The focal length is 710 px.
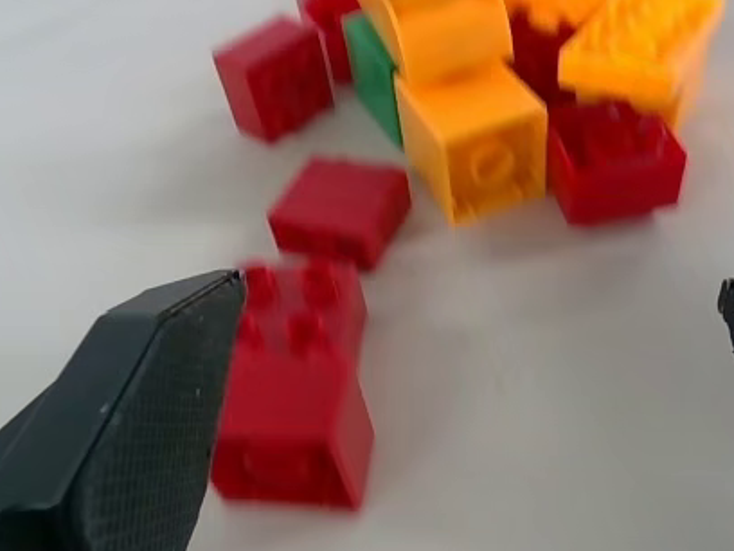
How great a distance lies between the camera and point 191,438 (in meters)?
0.083

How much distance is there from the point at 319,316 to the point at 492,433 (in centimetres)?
4.4

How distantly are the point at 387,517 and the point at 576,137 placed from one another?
0.356ft

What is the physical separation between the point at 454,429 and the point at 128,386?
0.095 m

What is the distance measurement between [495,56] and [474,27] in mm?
11

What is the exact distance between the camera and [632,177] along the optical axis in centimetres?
17.6

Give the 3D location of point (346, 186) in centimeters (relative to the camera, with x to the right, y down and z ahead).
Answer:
(-0.5, -2.5, 20.0)

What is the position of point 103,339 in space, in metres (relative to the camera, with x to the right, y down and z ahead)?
(-0.027, 0.006, 0.075)

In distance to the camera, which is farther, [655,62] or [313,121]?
[313,121]

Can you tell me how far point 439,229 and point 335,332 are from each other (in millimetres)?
59

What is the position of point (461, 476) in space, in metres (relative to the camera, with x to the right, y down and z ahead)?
(0.019, 0.040, 0.142)

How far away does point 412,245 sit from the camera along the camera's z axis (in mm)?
197

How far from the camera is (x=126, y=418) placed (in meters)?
0.067

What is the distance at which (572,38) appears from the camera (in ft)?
0.647

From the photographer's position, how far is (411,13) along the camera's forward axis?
0.622ft

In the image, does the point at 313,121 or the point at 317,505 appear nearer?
the point at 317,505

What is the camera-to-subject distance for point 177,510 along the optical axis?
0.079 metres

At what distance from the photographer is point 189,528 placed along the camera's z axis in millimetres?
83

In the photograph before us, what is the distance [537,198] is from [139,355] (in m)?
0.150

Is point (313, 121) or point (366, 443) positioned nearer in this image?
point (366, 443)

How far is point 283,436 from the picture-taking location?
130mm
